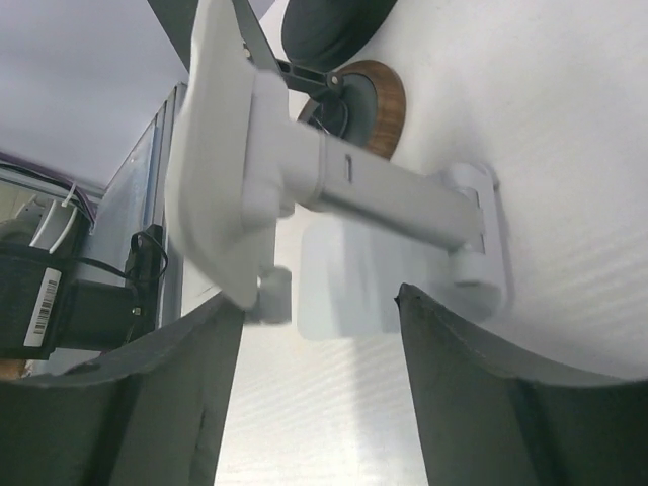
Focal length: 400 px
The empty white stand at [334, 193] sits 5.5 centimetres from the gripper's fingertips.
